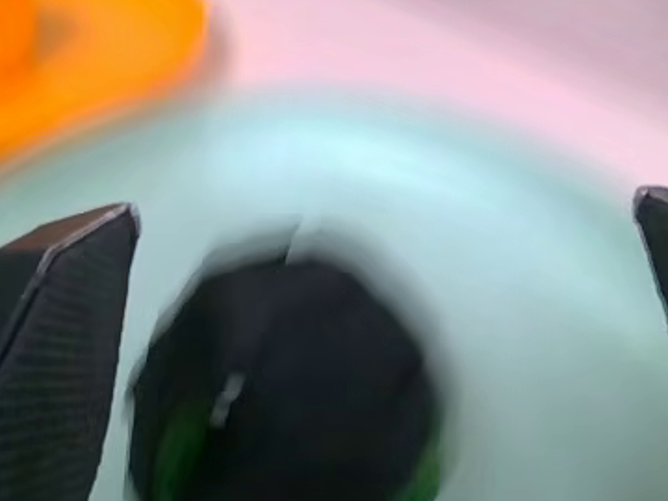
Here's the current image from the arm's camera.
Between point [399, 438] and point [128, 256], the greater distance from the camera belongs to point [399, 438].
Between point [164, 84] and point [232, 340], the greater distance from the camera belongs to point [164, 84].
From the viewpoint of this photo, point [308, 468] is 11.3 centimetres away.
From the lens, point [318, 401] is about 11.6 centimetres away.
